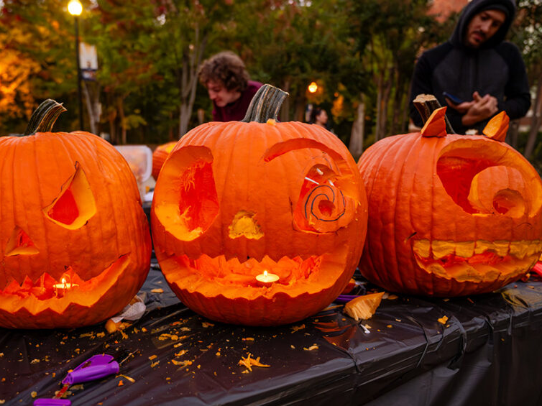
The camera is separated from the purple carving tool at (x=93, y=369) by 26 inches.
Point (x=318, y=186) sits 30 inches from the camera.
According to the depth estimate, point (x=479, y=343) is 33 inches from the camera.
